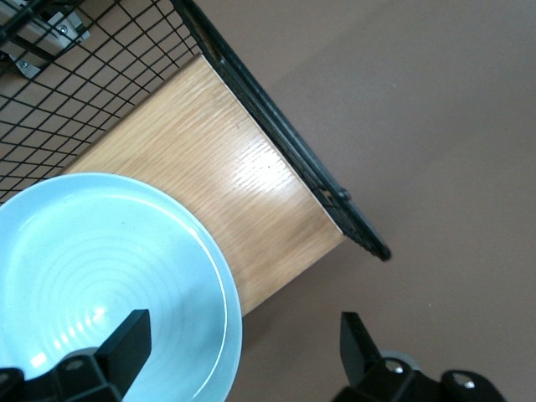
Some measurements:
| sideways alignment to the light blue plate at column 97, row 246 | 10 cm left |
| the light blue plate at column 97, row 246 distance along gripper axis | 5 cm |
